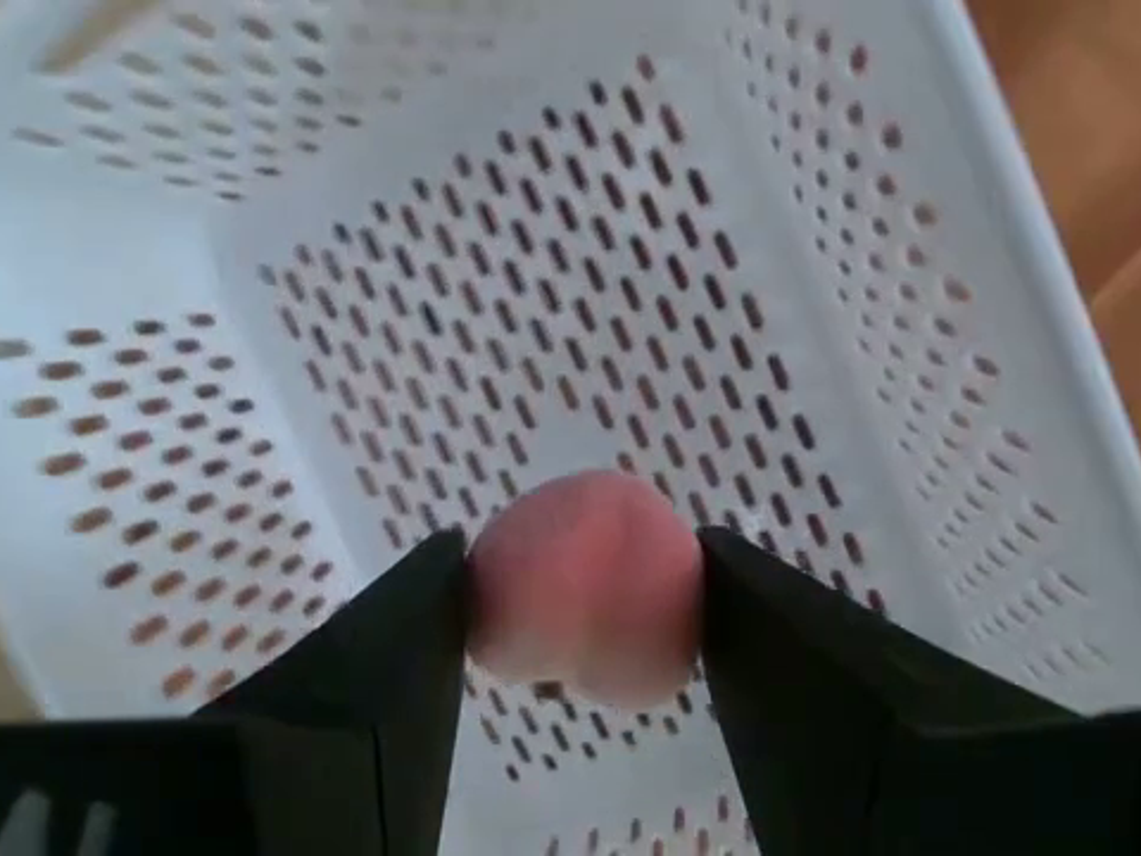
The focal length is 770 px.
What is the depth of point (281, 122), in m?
0.151
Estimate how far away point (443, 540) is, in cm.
10.2
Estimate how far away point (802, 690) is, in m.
0.072
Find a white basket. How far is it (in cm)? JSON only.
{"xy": [319, 272], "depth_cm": 18.4}
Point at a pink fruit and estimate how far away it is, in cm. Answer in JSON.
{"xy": [588, 555], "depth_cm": 9.5}
